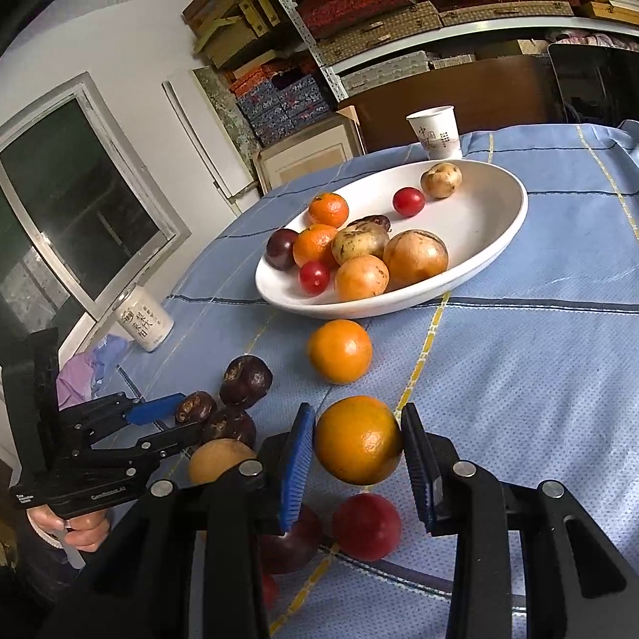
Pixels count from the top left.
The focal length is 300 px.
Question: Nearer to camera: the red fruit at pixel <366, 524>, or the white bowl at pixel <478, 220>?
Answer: red fruit

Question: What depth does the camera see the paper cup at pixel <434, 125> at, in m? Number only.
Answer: 0.338

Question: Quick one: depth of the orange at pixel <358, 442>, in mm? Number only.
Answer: 103

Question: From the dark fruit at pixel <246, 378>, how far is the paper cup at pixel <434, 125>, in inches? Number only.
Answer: 15.6

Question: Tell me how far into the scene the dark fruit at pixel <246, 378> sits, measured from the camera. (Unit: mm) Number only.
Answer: 200

